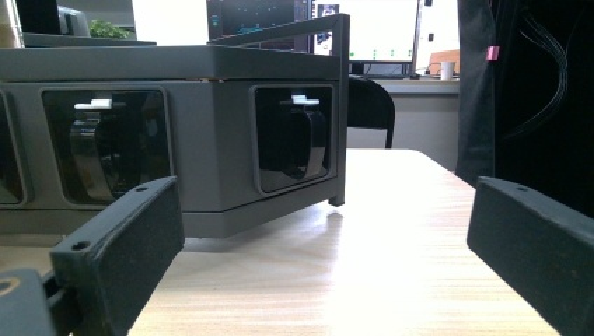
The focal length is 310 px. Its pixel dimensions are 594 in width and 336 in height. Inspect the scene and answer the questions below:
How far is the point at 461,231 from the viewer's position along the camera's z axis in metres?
0.262

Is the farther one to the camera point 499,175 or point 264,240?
point 499,175

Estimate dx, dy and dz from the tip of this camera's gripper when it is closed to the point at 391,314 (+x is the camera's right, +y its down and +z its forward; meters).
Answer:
(0.044, 0.073, 0.054)

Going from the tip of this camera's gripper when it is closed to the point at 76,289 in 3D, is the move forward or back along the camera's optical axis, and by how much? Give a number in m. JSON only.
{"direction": "back", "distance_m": 0.053}

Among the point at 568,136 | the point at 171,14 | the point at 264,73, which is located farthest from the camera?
the point at 171,14

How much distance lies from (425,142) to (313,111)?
1601mm

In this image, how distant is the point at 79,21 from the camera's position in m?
1.932

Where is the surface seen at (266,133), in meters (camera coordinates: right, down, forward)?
(-0.021, -0.025, 0.218)

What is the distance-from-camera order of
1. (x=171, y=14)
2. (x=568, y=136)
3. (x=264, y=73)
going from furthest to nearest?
(x=171, y=14)
(x=568, y=136)
(x=264, y=73)

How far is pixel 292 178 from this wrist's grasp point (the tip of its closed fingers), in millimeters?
130

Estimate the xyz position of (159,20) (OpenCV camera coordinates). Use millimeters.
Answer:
(-1627, -1761, 3611)

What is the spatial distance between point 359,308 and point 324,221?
110mm

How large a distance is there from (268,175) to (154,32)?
4.165 m

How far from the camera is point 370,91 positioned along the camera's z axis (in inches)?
39.92

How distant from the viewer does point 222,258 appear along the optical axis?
218mm

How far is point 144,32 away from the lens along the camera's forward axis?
368.0 cm

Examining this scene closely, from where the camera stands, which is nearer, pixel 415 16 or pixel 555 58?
pixel 555 58

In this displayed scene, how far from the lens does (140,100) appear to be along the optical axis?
0.640 ft

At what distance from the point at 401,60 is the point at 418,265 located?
179.5 centimetres

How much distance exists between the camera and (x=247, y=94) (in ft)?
0.663

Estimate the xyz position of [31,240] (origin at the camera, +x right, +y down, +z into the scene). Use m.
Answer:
(-0.224, 0.061, 0.257)

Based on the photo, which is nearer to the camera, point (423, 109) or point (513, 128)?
point (513, 128)

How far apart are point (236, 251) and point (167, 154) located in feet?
0.282

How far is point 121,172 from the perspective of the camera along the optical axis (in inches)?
8.19

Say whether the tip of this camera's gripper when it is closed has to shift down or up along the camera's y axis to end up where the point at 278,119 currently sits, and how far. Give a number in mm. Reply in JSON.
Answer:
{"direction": "up", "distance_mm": 42}

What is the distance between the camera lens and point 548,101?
44.23 inches

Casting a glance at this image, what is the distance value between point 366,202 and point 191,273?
19.3 centimetres
